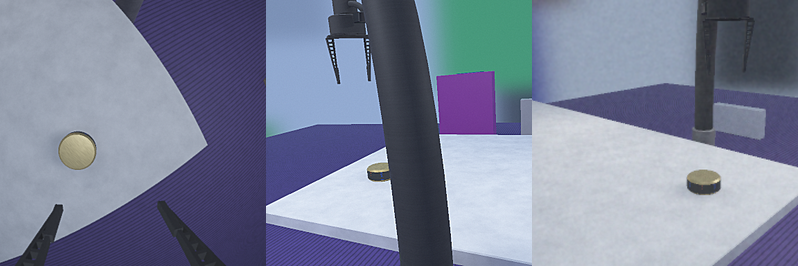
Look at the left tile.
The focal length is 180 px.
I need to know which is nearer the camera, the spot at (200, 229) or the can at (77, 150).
can at (77, 150)

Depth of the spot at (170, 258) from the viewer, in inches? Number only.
50.2

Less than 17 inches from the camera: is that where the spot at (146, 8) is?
No

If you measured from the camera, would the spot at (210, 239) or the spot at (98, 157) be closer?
spot at (98, 157)

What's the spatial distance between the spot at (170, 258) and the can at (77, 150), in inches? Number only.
56.8

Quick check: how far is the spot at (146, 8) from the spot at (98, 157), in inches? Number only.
41.3

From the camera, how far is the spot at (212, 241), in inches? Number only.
52.7

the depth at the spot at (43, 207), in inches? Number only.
16.2

